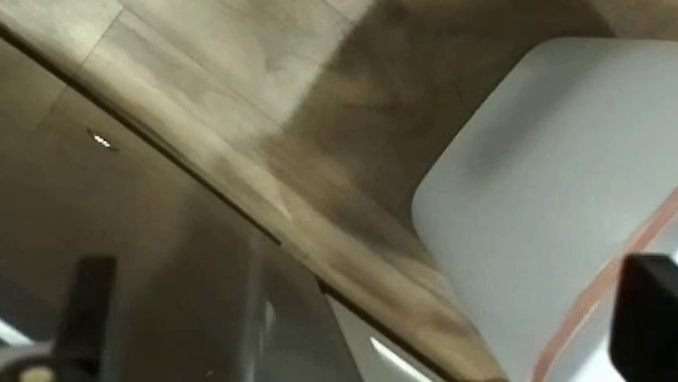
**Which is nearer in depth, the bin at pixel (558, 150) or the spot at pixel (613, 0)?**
The bin at pixel (558, 150)

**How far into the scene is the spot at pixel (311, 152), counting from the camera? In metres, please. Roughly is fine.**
Roughly 1.09 metres

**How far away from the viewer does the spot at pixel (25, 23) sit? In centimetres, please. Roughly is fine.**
Roughly 100 centimetres

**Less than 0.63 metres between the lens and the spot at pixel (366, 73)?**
No

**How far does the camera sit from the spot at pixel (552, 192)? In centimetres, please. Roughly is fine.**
Roughly 82 centimetres

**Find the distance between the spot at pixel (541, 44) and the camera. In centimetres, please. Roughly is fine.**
Roughly 109 centimetres

